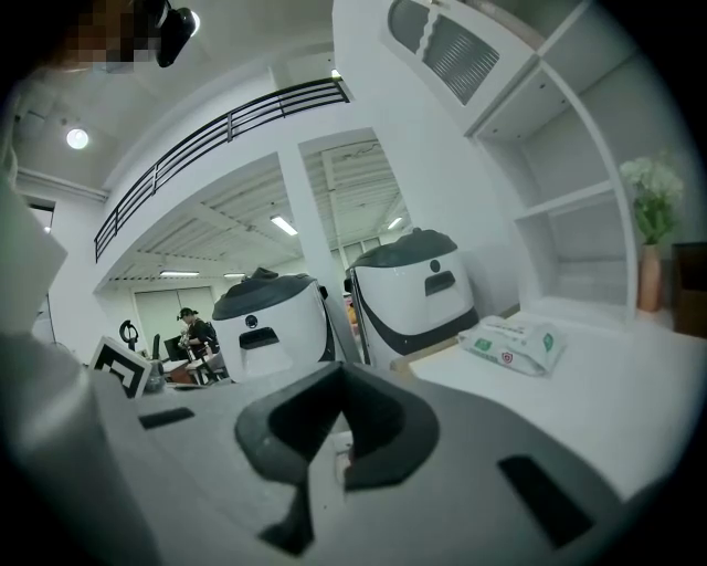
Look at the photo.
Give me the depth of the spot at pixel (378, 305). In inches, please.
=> 28.3 inches
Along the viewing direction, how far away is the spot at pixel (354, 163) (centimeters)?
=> 211.2 centimeters
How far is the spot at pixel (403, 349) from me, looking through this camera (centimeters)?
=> 64.7 centimeters
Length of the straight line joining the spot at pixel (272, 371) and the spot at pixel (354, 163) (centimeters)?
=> 260.9 centimeters
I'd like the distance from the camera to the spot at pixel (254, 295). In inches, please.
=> 23.9 inches
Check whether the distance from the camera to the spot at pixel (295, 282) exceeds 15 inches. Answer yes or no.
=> yes
